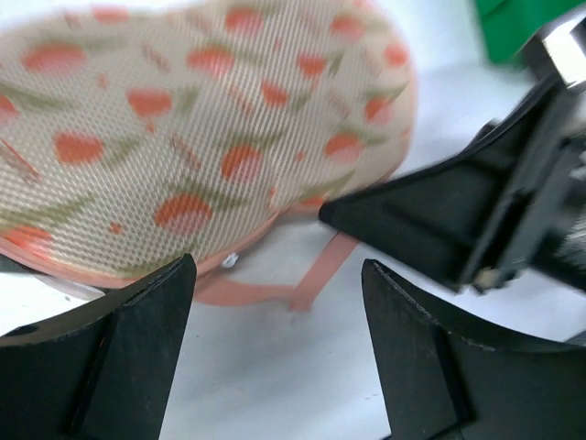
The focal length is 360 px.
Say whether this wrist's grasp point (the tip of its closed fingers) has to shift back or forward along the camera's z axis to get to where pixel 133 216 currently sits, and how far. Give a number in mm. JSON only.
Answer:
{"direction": "forward", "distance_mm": 36}

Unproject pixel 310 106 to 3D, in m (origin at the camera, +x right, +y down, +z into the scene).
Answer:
(0.013, -0.078, 0.241)

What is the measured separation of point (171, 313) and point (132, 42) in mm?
191

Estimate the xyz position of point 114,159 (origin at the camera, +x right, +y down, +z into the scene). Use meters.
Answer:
(-0.095, -0.033, 0.191)

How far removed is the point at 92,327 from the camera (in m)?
0.077

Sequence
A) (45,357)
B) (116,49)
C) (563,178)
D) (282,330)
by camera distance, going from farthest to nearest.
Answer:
(282,330)
(116,49)
(563,178)
(45,357)

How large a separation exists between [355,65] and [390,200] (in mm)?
143

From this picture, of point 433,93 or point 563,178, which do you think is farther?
point 433,93

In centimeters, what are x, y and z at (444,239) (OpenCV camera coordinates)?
(7.5, 0.8, 17.5)

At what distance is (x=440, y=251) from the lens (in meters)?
0.175

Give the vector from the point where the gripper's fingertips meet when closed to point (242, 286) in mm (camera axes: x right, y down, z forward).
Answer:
(-30, 29, 110)

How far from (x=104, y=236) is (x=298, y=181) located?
11.8 cm

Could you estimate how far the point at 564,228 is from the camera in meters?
0.172

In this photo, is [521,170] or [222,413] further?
[222,413]

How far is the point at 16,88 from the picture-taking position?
187mm

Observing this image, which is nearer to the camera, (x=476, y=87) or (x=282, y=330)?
(x=282, y=330)

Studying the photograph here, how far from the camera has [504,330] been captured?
0.260ft

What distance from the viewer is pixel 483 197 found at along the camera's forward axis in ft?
0.551

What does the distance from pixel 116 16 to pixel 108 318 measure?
9.30 inches

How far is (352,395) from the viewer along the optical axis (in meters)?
0.279

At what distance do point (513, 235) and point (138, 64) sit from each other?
230 mm

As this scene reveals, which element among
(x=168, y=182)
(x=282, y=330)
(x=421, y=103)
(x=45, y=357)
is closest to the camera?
(x=45, y=357)

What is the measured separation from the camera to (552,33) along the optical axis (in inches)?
7.53

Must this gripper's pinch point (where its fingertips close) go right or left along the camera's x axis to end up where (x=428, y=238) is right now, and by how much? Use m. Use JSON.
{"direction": "right", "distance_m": 0.074}

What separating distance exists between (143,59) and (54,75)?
2.01 inches

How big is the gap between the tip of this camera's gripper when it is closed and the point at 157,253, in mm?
74

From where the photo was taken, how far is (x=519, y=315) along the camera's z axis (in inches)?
14.15
